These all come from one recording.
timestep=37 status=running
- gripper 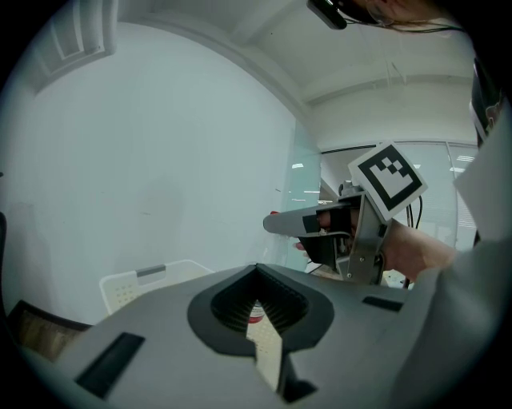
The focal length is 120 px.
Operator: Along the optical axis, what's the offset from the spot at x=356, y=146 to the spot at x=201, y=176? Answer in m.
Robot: -0.72 m
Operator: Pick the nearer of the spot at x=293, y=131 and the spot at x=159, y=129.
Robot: the spot at x=159, y=129
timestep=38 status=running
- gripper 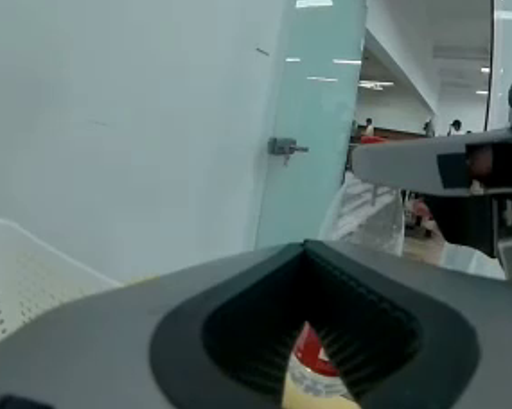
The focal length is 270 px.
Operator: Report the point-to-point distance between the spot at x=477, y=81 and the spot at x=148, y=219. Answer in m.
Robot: 3.59 m
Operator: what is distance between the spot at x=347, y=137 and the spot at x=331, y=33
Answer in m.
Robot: 0.77 m
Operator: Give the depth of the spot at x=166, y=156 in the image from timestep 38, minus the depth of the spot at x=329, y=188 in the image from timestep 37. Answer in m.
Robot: -2.13 m
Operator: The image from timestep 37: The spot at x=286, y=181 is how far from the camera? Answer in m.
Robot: 1.32 m
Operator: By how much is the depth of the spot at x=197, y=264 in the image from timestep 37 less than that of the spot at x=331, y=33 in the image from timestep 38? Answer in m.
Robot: 0.92 m
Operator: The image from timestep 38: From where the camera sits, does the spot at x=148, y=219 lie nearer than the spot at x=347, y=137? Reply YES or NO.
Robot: YES
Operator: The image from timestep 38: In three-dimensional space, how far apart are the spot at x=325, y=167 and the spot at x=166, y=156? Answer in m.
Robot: 1.06 m
